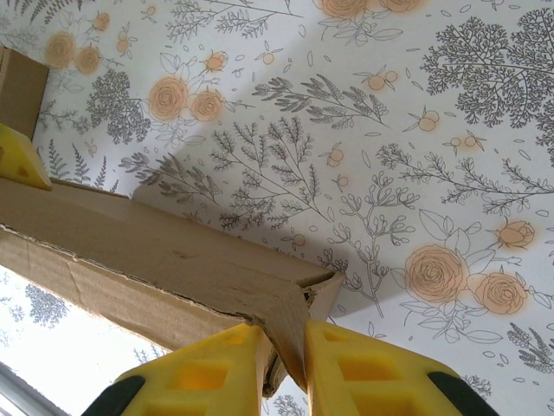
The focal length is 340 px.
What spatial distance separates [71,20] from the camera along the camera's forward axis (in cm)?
34.1

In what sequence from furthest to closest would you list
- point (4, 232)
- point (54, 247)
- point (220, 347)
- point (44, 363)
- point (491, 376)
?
point (44, 363)
point (491, 376)
point (4, 232)
point (54, 247)
point (220, 347)

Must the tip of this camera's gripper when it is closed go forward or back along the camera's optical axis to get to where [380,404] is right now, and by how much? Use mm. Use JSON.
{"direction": "back", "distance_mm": 35}

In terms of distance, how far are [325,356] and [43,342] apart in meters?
0.369

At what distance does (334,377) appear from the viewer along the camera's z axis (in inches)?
2.48

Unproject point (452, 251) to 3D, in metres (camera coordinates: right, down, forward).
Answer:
(0.117, 0.030, 0.227)

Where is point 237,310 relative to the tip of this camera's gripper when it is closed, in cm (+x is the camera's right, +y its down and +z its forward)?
(-1.3, -0.7, 0.1)

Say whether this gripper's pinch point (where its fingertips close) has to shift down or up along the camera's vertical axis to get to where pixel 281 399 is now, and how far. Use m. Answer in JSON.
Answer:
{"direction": "down", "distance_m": 0.110}

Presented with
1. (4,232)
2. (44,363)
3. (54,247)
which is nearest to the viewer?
(54,247)

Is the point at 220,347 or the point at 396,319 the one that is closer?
the point at 220,347

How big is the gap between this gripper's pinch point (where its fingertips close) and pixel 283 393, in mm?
194

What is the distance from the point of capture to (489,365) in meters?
0.217

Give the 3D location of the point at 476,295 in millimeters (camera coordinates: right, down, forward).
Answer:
(130, 58, 221)

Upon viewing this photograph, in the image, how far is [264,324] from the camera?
0.292 ft

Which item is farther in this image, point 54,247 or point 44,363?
point 44,363

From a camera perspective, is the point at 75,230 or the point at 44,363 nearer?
the point at 75,230

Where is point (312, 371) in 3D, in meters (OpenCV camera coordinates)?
(0.007, 0.035, 0.071)

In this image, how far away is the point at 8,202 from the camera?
14.8 cm

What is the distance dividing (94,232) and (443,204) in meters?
0.210

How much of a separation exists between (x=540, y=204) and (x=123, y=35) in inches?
14.62

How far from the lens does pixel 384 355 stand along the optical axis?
0.070m

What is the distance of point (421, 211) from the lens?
0.234 m

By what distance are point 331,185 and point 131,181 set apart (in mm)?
183

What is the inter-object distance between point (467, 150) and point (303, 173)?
4.51 inches

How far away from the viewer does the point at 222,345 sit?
76mm

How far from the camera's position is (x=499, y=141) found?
0.222 meters

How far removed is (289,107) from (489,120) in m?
0.141
